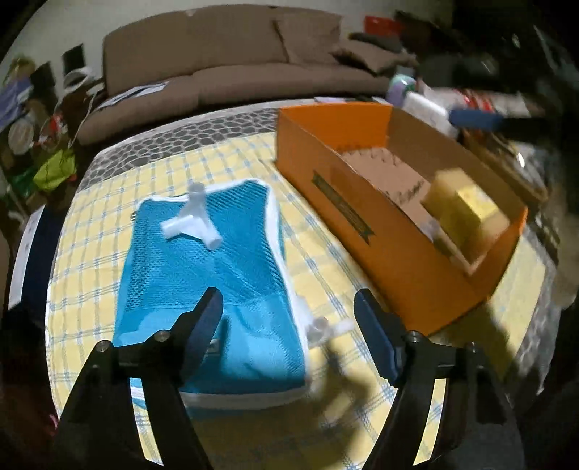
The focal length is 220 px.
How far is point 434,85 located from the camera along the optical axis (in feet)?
0.241

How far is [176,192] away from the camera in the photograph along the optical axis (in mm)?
274

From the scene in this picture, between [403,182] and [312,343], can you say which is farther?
[403,182]

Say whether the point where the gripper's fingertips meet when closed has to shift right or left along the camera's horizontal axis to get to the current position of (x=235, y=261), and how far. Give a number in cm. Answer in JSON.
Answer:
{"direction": "left", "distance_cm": 4.6}

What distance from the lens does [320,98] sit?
564 mm

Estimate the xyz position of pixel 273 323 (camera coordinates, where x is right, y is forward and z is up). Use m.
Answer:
(-0.010, 0.148, -0.063)

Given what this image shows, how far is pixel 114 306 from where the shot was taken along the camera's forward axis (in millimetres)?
165

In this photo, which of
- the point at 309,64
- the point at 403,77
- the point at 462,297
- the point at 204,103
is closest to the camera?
the point at 462,297

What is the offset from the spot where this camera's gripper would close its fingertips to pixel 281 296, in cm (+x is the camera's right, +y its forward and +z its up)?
(-0.4, 3.0, -1.2)

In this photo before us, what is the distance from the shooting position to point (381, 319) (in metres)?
0.082

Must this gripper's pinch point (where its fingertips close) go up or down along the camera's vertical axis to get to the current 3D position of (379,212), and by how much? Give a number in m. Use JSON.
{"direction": "up", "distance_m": 0.051}

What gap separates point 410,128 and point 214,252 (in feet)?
1.219

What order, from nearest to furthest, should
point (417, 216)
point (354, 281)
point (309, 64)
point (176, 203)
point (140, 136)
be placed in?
point (354, 281), point (176, 203), point (417, 216), point (140, 136), point (309, 64)

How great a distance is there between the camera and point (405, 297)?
15.9cm

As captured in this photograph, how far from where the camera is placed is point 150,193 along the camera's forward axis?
0.894 feet

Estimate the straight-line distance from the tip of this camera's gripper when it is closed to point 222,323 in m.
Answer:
0.064

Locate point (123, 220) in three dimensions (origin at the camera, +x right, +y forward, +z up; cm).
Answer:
(-21.7, 23.8, 1.7)

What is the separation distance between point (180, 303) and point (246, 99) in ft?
3.211

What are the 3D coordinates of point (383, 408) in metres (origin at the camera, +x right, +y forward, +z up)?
(0.076, 0.125, -0.140)

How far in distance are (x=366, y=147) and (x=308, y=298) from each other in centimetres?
30.6

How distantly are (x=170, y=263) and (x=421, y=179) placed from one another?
0.390m

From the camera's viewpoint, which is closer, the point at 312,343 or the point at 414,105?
the point at 312,343

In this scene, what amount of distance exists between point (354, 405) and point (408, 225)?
142 mm

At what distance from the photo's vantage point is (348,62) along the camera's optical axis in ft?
3.947

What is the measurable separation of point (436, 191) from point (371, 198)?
0.161m

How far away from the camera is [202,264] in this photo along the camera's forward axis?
19.5 cm

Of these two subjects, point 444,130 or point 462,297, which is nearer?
point 462,297
